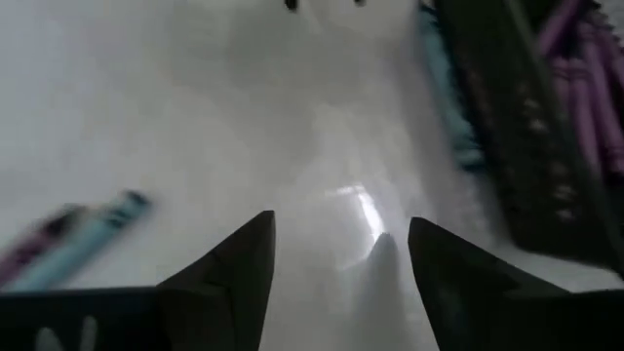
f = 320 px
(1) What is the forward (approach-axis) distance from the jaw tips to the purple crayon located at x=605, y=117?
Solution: To be level with the purple crayon located at x=605, y=117, the gripper must still advance 42 millimeters.
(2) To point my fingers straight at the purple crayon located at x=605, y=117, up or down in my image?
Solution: Judging by the wrist camera, the tool tip reaches alignment with the purple crayon located at x=605, y=117 by moving up.
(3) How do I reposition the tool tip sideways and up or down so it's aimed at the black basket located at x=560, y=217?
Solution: Pointing the fingers straight at the black basket located at x=560, y=217 calls for a shift of 70 millimeters to the right and 7 millimeters up.
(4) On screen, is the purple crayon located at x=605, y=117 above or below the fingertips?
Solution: In the camera image, the purple crayon located at x=605, y=117 is above the fingertips.
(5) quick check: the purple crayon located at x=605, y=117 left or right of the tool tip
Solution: Compared with the jaws, the purple crayon located at x=605, y=117 is off to the right.
